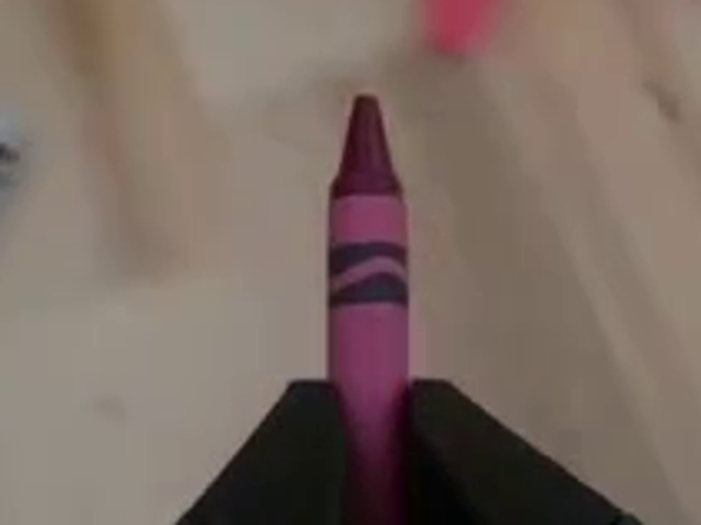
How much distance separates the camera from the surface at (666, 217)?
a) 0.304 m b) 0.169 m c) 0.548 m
b
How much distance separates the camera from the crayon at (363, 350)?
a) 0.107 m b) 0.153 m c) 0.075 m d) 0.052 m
a
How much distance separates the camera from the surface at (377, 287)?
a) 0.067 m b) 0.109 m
b
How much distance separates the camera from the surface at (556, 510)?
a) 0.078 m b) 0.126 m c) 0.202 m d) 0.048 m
a
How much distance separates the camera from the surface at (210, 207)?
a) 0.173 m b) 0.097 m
a
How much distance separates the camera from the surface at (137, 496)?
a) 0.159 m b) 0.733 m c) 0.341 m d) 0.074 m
a
